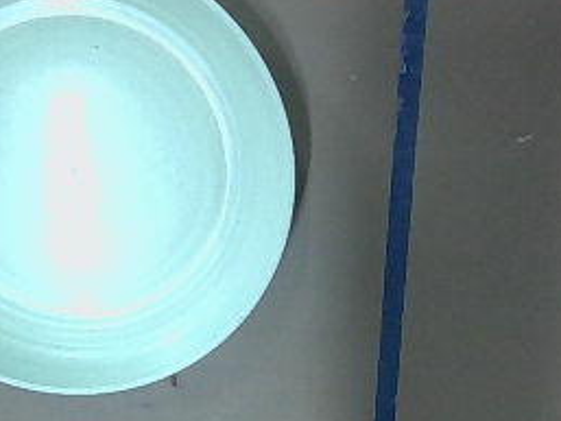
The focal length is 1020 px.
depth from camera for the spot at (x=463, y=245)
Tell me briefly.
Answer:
Along the camera's viewing axis, the spot at (x=463, y=245) is 466 millimetres out.
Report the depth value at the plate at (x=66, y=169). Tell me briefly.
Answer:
The z-distance from the camera to the plate at (x=66, y=169) is 450 millimetres.
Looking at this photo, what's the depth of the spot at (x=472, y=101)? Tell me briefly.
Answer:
Relative to the camera, the spot at (x=472, y=101) sits at a depth of 450 millimetres.
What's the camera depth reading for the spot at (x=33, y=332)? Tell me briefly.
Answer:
Seen from the camera, the spot at (x=33, y=332) lies at a depth of 462 millimetres.
